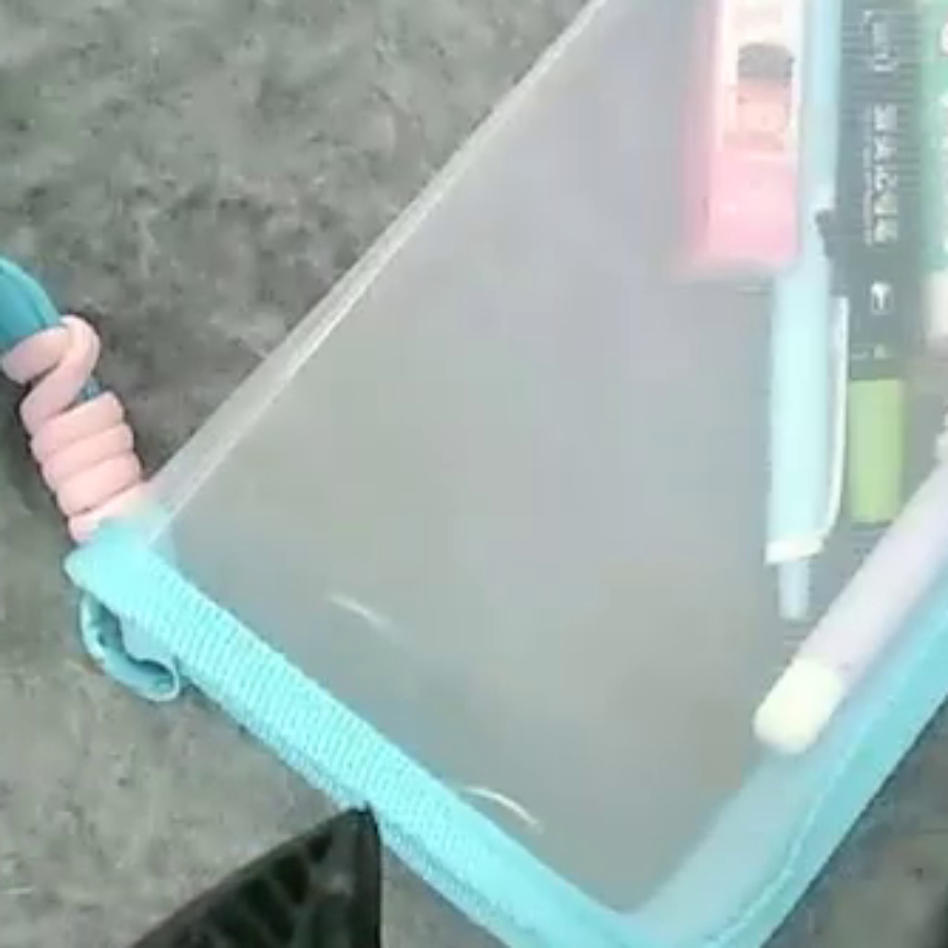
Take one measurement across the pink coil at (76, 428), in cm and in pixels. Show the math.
True size ≈ 3.0 cm
Edges: (43, 333), (107, 515)
Size in pixels = sqrt((107 - 43)^2 + (515 - 333)^2) = 193 px
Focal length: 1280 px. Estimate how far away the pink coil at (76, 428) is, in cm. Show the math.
Depth = focal length * true size / size in pixels = 1280 * 3.0 / 193 = 19.9 cm
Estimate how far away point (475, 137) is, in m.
0.230
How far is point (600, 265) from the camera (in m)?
0.233
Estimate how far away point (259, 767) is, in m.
0.224
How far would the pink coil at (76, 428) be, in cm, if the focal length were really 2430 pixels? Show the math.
Depth = focal length * true size / size in pixels = 2430 * 3.0 / 193 = 37.8 cm
